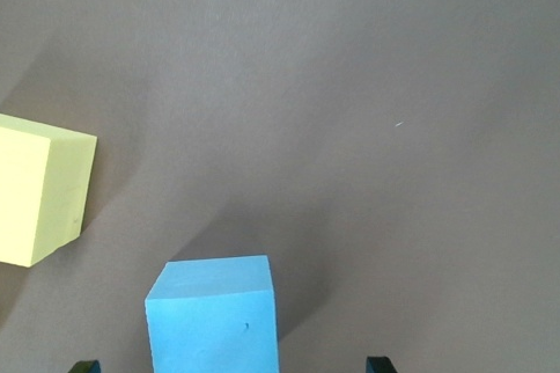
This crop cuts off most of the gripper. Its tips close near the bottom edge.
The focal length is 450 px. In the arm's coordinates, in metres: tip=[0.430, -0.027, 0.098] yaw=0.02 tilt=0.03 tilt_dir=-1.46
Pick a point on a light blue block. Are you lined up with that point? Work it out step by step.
Light blue block: at (211, 317)
Going straight down, the gripper lands at: (239, 316)
Offset right in the image ≈ -0.013 m
Offset up in the image ≈ -0.001 m
Image right, in the arm's axes = (cos(yaw), sin(yaw)) = (cos(0.02), sin(0.02)) = (1.000, 0.020)
Image up, in the arm's axes = (-sin(yaw), cos(yaw)) = (-0.020, 1.000)
Move = offset right · image right + offset up · image up = -0.013 · (1.000, 0.020) + (-0.001) · (-0.020, 1.000) = (-0.013, -0.001) m
Goal = tip + move = (0.430, -0.027) + (-0.013, -0.001) = (0.417, -0.028) m
Distance to move = √((-0.013)² + (-0.001)²) = 0.013 m
Lined up (within 0.02 m)? 0.013 < 0.02, so yes
